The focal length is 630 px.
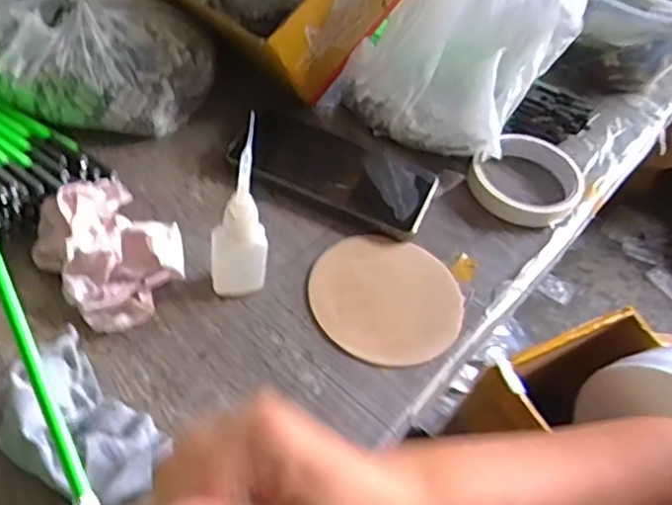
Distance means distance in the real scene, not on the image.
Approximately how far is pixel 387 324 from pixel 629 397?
0.601m

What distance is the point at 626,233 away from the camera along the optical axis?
144.4 cm

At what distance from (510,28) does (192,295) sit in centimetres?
33.5

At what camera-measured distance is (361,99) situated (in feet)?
1.822

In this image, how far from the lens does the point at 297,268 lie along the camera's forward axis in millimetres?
450

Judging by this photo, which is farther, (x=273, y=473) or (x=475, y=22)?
(x=475, y=22)

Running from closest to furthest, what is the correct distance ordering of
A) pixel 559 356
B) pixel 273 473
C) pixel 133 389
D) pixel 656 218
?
pixel 273 473, pixel 133 389, pixel 559 356, pixel 656 218

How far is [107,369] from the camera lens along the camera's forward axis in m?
0.377

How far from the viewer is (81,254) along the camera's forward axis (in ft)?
1.298

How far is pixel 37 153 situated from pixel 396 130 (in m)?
0.287

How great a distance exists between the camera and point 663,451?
335 mm

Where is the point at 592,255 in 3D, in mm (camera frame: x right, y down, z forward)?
(548, 8, 1427)

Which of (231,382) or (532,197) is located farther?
(532,197)

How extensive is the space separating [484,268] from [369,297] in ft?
0.304

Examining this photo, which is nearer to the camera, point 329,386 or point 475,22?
point 329,386

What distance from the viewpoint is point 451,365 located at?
0.424m

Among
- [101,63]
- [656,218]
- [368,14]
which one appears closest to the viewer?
[101,63]

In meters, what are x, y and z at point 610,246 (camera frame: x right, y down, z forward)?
(0.590, -0.012, 1.442)

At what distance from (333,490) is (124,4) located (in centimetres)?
42.5

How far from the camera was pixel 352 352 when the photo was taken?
41.5cm

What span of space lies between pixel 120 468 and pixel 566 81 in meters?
0.526

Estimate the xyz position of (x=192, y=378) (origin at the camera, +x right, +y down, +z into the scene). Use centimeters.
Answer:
(-9.1, 8.0, 38.5)

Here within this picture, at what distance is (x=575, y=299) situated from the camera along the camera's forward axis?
138.1 cm
